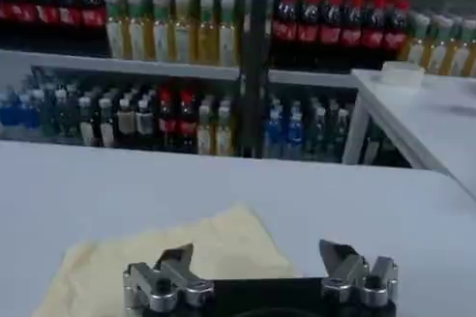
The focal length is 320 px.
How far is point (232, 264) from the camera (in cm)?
25.4
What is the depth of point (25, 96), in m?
1.15
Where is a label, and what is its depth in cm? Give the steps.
Position in the image: (135, 29)
Opposite edges: (135, 23), (138, 59)
Size in the image = √((138 − 135)² + (59 − 23)²) = 36 px
True size ≈ 11.0 cm
Distance from the camera = focal length × true size ÷ size in the image = 320 × 11.0 ÷ 36 = 97.8 cm
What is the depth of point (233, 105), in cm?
122.2
